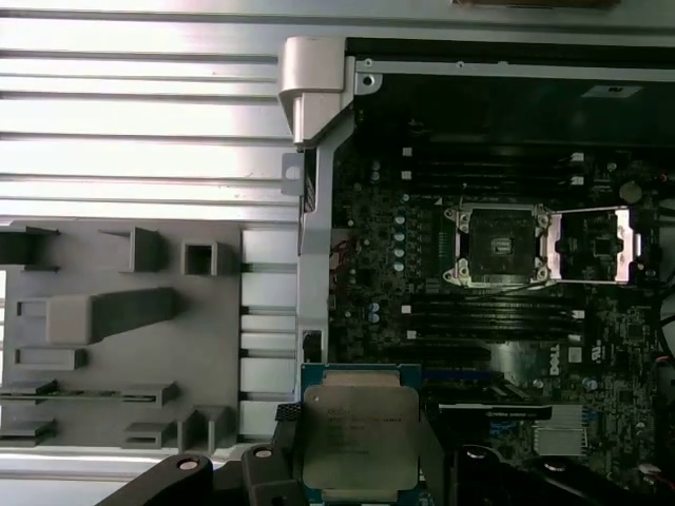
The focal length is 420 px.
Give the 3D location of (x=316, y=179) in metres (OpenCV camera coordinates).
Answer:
(-0.010, -0.044, 0.239)

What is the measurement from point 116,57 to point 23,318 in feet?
0.862

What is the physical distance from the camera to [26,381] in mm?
380

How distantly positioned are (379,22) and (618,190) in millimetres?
270

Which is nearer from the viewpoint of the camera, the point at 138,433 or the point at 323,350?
the point at 323,350

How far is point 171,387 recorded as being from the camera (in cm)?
37.6

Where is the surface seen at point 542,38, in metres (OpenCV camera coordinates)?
(0.200, -0.212, 0.400)

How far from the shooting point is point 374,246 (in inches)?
14.60

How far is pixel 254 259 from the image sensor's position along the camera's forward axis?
393 millimetres

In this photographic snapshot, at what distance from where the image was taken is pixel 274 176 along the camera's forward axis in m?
0.396

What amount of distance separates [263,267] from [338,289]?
8.0cm

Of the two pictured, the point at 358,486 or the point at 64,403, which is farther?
the point at 64,403

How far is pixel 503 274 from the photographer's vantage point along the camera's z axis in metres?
0.368

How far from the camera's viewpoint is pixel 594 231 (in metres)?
0.371

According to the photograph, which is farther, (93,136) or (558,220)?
(93,136)

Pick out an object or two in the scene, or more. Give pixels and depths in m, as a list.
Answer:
- open motherboard socket [501,246]: 0.368 m
- cpu [357,434]: 0.151 m

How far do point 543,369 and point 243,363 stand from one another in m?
0.271

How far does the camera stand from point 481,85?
0.243m
